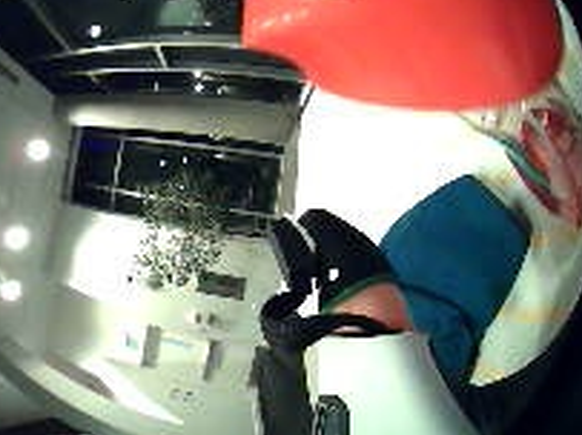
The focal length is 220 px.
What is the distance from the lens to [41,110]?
159.6 centimetres

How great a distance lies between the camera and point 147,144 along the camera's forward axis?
3034mm

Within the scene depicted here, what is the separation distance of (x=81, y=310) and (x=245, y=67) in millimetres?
4441

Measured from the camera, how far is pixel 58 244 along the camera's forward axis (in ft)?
7.85

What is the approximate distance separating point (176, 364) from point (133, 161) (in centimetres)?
338.3

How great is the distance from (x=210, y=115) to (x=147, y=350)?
3588 millimetres

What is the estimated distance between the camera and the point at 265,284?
313.3 centimetres

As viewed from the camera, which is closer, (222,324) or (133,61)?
(133,61)

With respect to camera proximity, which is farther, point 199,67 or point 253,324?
point 253,324

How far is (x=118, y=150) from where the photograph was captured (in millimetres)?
2888

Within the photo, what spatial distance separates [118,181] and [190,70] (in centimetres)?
226.5

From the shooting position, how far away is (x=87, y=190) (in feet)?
8.93

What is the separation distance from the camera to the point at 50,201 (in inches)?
86.88

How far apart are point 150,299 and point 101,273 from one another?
89.8 cm

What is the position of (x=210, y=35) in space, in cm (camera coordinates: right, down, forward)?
(-69.3, -180.4, 162.1)

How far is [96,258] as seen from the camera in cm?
257.5

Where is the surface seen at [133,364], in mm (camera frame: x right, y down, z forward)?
(-2178, 2488, 2589)

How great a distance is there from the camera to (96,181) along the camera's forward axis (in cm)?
276.5

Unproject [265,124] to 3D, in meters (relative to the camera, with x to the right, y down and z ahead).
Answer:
(-0.288, -1.175, 2.649)

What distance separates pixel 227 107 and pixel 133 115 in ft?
4.26
